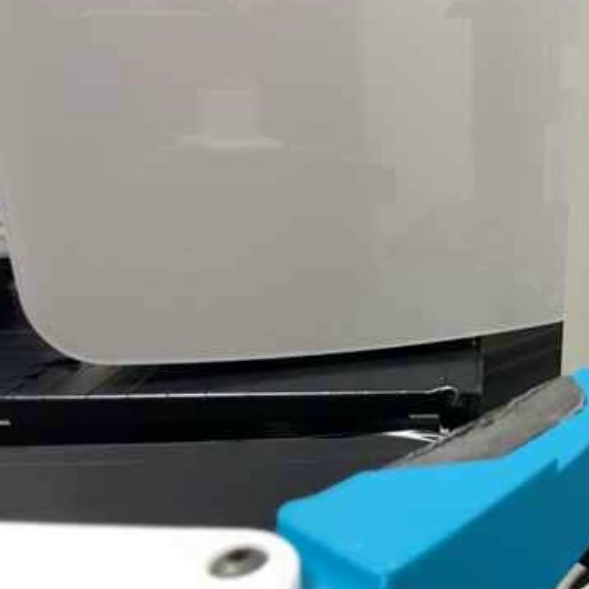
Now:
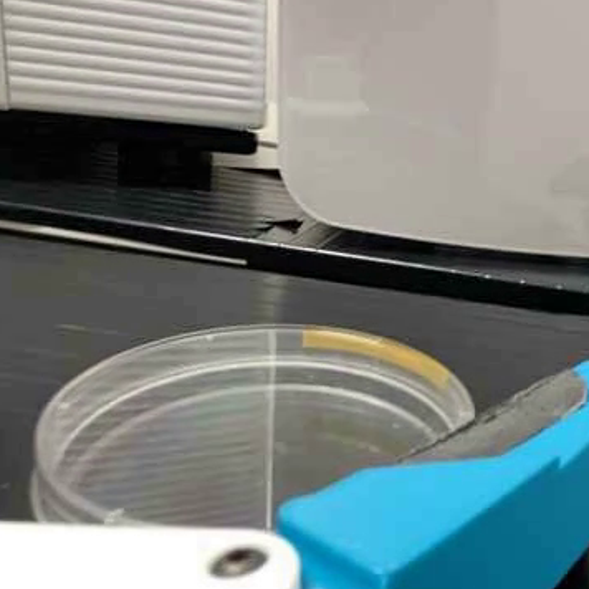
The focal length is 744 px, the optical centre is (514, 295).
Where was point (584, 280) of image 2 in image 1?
[396, 378]
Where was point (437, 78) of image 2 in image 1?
[187, 192]
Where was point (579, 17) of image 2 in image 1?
[335, 106]
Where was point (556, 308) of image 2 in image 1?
[366, 416]
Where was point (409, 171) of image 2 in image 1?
[178, 293]
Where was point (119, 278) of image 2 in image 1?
out of view
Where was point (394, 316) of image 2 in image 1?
[139, 487]
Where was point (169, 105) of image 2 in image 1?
out of view
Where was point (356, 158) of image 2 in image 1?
[112, 290]
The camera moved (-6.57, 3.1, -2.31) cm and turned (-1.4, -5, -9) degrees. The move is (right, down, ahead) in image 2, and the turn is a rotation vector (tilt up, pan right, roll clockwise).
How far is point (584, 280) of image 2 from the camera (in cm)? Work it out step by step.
Match in image 1: (396, 378)
Lens distortion: small
Corrected for the turn = (396, 378) rotated by (1.4, 5, 9) degrees = (452, 345)
Disparity in x = 452 − 584 = -132 px
Pixels from centre = 452 − 514 = -62 px
Depth = (focal length × move right − pixels from centre × move ahead) / disparity = (744 × (-6.57) − (-62) × (-2.31)) / (-132) = (-4888.08 − 143.22) / (-132) = -5031.3 / (-132) = 38.1 cm
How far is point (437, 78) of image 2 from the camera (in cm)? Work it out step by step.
Match in image 1: (187, 192)
Lens distortion: small
Corrected for the turn = (187, 192) rotated by (1.4, 5, 9) degrees = (281, 134)
Disparity in x = 281 − 437 = -156 px
Pixels from centre = 281 − 514 = -233 px
Depth = (focal length × move right − pixels from centre × move ahead) / disparity = (744 × (-6.57) − (-233) × (-2.31)) / (-156) = (-4888.08 − 538.23) / (-156) = -5426.31 / (-156) = 34.8 cm
